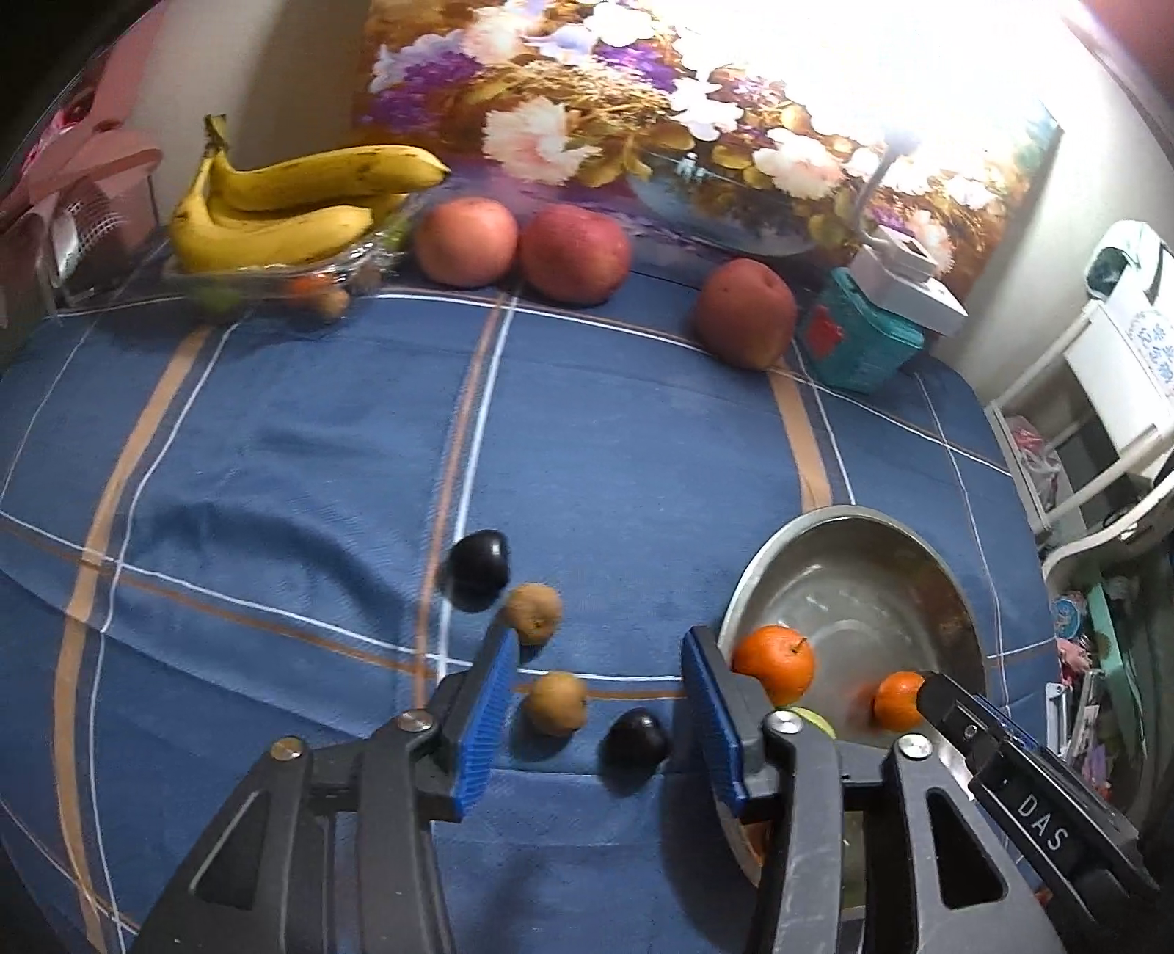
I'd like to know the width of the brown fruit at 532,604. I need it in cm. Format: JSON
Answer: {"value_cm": 2.3}
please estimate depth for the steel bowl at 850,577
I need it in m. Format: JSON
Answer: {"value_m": 0.246}
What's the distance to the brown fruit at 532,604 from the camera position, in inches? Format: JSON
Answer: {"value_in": 7.0}
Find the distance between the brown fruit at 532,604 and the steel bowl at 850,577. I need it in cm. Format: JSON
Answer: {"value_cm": 19.5}
